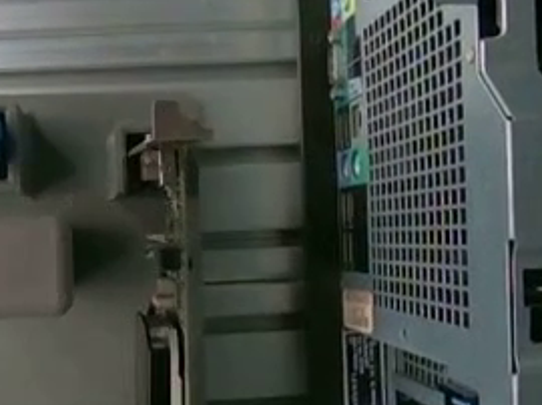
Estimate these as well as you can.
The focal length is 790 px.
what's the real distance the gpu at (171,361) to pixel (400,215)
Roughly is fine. It comes to 98 millimetres.
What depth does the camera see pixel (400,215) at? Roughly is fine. Estimated at 296 millimetres.
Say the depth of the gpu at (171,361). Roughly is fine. 286 millimetres.
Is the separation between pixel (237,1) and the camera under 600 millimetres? yes
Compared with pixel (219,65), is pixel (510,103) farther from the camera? no
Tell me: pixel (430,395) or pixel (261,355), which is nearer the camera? Pixel (430,395) is closer to the camera.
